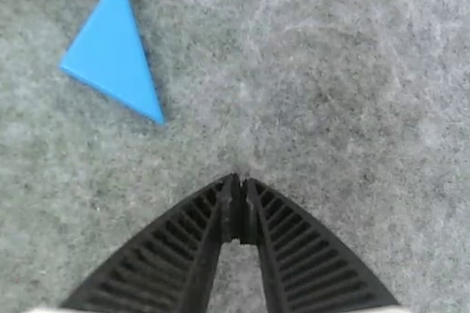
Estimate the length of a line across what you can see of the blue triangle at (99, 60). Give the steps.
Actual span ≈ 2.4 cm
Endpoints: (65, 70), (142, 48)
Span in pixels = √((142 − 65)² + (70 − 48)²) = 80 px
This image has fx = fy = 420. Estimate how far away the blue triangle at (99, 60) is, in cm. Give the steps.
Distance = focal length × actual span / span in pixels = 420 × 2.4 / 80 = 12.6 cm
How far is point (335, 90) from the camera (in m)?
0.166
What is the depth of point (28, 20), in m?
0.131
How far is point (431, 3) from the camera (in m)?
0.185
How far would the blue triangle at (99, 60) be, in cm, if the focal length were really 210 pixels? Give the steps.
Distance = focal length × actual span / span in pixels = 210 × 2.4 / 80 = 6.3 cm
